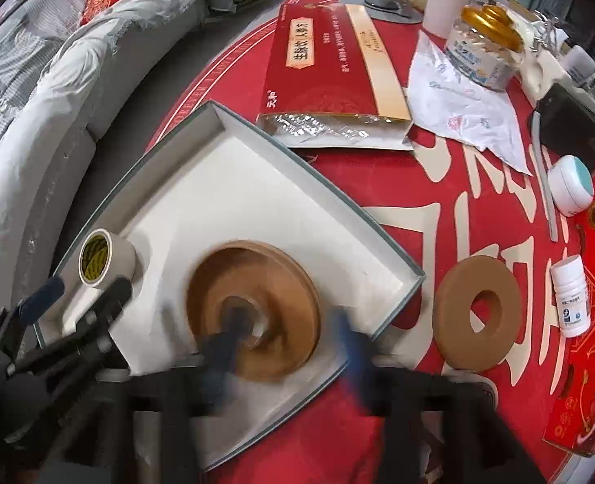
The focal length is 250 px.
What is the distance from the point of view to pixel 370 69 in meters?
0.191

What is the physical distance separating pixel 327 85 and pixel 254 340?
204 mm

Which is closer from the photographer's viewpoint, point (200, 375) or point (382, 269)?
point (200, 375)

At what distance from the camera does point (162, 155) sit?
179 millimetres

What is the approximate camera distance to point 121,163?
74.1 cm

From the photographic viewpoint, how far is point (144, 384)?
0.061 meters

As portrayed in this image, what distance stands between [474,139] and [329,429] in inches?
10.86

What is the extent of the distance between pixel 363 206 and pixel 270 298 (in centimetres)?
9.4

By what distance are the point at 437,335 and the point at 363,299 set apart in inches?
2.30

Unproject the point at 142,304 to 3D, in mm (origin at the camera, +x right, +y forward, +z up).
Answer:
(-122, 167, -48)

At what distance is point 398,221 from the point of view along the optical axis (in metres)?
0.173

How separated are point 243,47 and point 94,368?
360 mm

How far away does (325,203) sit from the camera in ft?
0.561

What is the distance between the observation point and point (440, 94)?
19.8 centimetres

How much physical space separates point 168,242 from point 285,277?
0.104 meters

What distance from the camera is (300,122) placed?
0.591 ft

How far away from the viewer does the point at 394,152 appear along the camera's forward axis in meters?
0.189

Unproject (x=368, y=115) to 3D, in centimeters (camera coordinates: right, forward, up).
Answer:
(5.6, 17.4, 9.9)

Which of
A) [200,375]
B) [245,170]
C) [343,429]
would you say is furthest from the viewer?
[245,170]

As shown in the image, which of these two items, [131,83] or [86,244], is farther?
[131,83]

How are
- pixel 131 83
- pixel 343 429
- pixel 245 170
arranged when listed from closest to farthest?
pixel 343 429 < pixel 245 170 < pixel 131 83

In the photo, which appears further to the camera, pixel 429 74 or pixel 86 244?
pixel 429 74

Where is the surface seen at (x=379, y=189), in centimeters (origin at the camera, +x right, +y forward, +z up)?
(6.2, 18.1, 3.9)
